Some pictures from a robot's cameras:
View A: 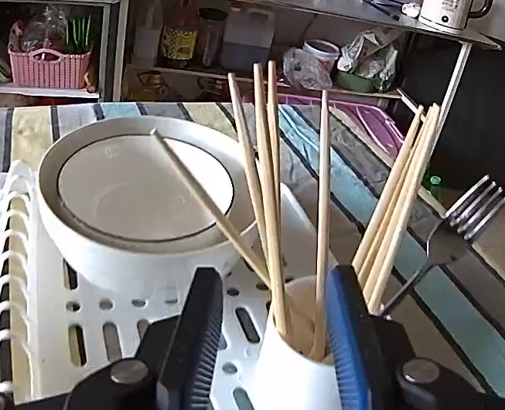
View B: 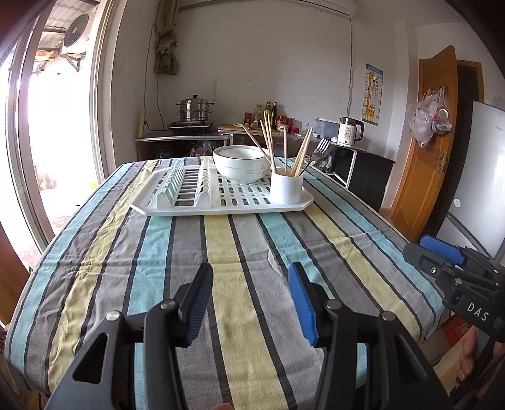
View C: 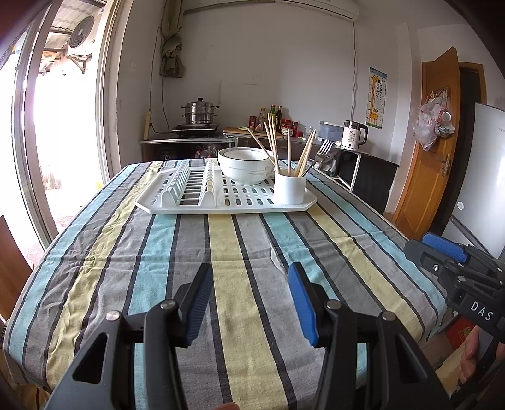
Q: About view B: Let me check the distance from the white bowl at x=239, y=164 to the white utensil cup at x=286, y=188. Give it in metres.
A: 0.121
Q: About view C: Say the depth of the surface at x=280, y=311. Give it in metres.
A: 0.193
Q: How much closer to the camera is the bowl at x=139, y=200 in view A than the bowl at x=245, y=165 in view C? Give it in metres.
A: 0.098
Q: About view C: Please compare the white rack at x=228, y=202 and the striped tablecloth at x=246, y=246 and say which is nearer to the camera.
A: striped tablecloth
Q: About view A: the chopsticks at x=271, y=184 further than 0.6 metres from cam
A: no
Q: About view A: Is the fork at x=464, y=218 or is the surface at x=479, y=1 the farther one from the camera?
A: surface at x=479, y=1
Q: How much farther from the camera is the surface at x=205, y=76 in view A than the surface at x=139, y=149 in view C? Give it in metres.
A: 0.335
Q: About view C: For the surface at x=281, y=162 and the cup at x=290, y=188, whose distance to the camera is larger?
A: surface at x=281, y=162
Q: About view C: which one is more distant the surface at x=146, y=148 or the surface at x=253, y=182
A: surface at x=146, y=148
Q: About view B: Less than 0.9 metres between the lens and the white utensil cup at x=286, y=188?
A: yes
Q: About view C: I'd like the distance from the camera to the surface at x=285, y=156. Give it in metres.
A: 1.665
